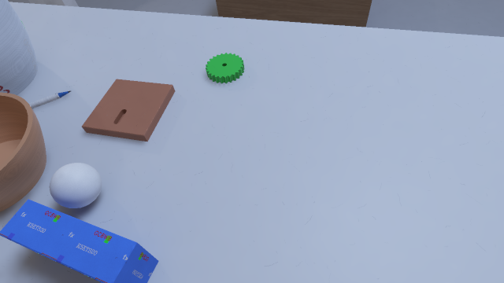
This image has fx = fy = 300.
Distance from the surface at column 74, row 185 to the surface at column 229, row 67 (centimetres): 22.2
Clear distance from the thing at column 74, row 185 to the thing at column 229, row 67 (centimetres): 17.4
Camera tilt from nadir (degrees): 37
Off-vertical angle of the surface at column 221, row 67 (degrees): 86
